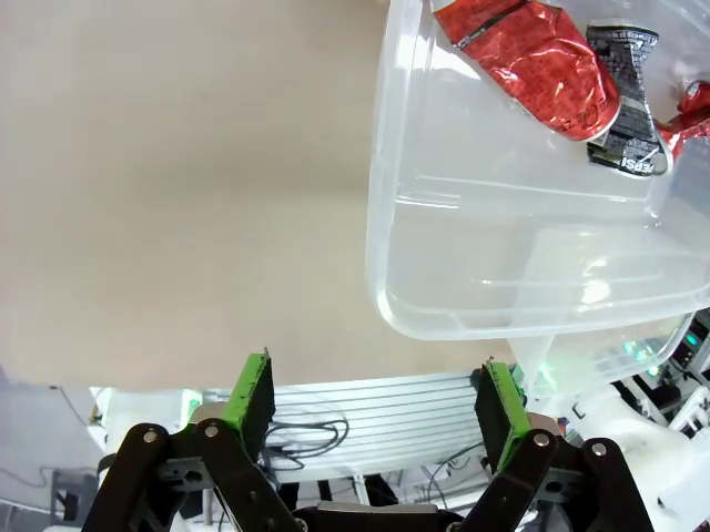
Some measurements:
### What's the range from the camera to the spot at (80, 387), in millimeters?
approximately 423 mm

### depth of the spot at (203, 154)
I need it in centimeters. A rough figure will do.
approximately 32 cm

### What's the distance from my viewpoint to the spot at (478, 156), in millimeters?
approximately 365 mm

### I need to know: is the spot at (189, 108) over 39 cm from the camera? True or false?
false

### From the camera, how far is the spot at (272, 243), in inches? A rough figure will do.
approximately 15 in

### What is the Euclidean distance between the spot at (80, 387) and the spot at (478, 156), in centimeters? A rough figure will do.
approximately 55 cm

